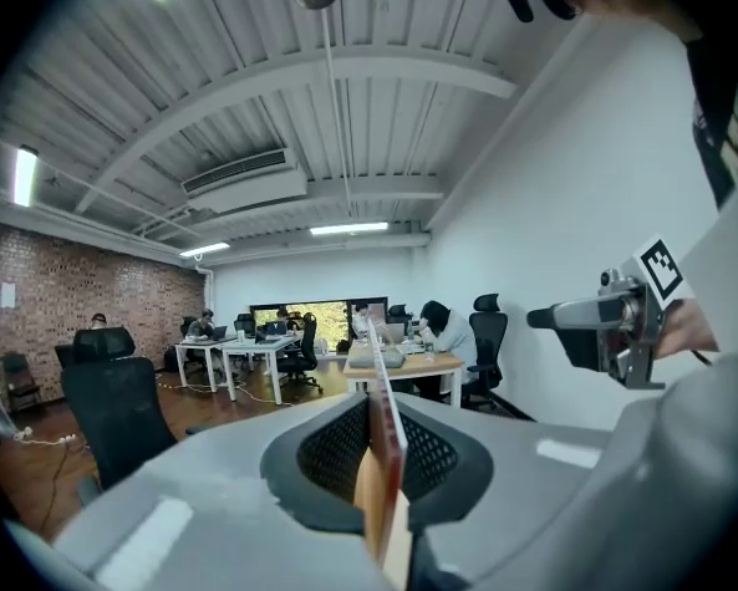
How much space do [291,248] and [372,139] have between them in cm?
242.6

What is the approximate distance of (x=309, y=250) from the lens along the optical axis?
3583 millimetres

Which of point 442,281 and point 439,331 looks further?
point 442,281

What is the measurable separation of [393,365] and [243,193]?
2.439 metres

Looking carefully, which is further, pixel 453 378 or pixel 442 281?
pixel 442 281

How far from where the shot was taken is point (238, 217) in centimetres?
238.2

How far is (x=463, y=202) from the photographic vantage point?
209.3 cm

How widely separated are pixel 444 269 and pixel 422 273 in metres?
0.933

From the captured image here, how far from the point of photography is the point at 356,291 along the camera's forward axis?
4.136 m

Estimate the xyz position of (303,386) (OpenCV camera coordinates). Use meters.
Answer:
(-0.957, 1.323, 2.493)

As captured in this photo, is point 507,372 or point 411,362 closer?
point 411,362

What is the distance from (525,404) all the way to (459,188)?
2414 millimetres

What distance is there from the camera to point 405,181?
7.601 ft

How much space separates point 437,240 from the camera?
3.078 metres

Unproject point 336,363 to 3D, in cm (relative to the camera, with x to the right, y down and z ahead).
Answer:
(-64.3, 136.8, 359.3)

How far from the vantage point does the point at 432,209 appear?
2872mm

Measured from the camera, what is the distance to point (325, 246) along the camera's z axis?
11.506ft
